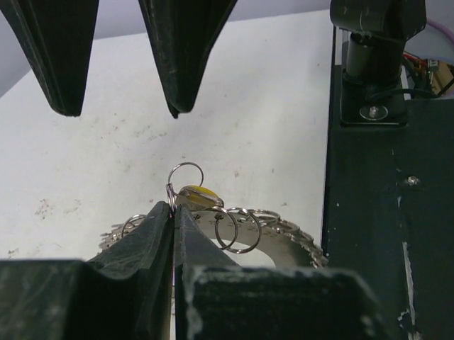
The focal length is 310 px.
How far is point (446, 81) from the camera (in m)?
0.39
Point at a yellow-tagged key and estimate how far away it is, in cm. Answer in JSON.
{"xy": [197, 197], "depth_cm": 15.1}
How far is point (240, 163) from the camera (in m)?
0.38
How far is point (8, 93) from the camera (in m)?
0.72
